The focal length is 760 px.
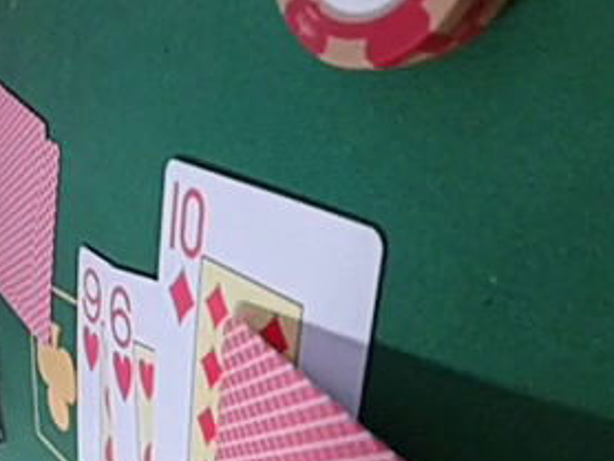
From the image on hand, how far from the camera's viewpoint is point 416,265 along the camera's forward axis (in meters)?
0.10

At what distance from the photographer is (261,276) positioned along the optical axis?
0.13m

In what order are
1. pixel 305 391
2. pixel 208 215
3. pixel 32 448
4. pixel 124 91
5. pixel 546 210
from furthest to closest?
pixel 32 448 → pixel 124 91 → pixel 208 215 → pixel 305 391 → pixel 546 210

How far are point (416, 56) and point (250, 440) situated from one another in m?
0.08

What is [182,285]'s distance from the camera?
0.15 m

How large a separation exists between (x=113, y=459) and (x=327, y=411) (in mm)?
100

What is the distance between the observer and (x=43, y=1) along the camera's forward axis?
0.22m

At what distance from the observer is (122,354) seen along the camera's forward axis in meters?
0.18

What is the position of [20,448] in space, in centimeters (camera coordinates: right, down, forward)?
(-10.6, 7.9, 26.0)

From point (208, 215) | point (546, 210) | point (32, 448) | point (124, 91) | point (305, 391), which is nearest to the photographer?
point (546, 210)

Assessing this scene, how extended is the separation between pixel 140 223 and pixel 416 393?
86mm

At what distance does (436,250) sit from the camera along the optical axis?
10.2 cm

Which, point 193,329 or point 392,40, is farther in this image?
point 193,329

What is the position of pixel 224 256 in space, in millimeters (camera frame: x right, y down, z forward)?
(-15, 5, 142)

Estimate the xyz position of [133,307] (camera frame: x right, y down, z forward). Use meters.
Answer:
(-0.040, 0.018, 0.173)

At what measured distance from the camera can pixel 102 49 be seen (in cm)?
18.2

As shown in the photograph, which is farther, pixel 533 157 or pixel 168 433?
pixel 168 433

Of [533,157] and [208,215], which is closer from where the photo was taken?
[533,157]

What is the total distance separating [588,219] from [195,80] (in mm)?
89

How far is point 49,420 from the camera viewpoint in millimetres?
229

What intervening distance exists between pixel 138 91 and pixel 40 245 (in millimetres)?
77

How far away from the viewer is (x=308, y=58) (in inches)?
4.77

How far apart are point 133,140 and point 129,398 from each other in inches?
2.43
